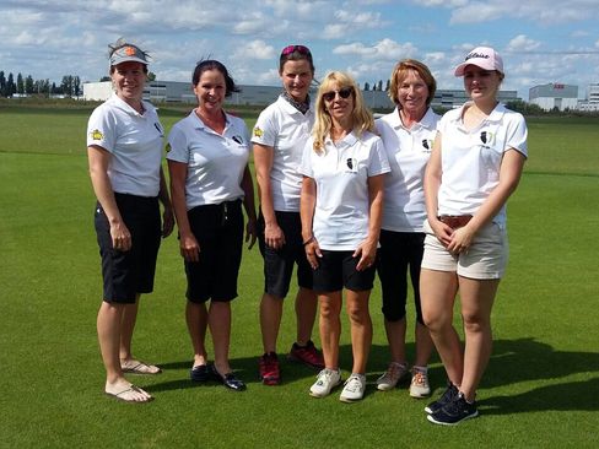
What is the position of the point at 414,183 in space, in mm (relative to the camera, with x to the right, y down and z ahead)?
(723, -259, 4766)

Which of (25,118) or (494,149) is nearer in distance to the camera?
(494,149)

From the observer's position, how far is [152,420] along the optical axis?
171 inches

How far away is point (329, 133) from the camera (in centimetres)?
468

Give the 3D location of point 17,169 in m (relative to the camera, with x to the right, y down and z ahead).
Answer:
(-6.44, -1.25, 17.30)

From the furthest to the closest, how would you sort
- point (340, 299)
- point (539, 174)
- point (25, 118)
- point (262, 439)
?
point (25, 118)
point (539, 174)
point (340, 299)
point (262, 439)

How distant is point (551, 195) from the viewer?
14500 mm

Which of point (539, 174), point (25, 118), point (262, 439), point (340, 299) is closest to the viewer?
point (262, 439)

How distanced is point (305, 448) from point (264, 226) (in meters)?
1.65

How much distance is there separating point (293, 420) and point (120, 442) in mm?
979

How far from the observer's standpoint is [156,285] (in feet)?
24.7

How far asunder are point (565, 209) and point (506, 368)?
8203mm

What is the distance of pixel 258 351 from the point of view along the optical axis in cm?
572

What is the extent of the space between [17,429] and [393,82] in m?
3.01

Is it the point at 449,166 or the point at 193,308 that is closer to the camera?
the point at 449,166

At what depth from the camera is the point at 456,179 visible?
4.31 m

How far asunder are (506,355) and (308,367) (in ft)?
4.90

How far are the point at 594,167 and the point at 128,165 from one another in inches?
789

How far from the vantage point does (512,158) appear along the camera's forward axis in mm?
4141

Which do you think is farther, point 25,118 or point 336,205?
point 25,118

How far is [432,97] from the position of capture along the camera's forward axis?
4867 mm

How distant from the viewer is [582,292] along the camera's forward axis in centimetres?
734

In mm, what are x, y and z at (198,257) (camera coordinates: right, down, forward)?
(-663, 213, 4953)
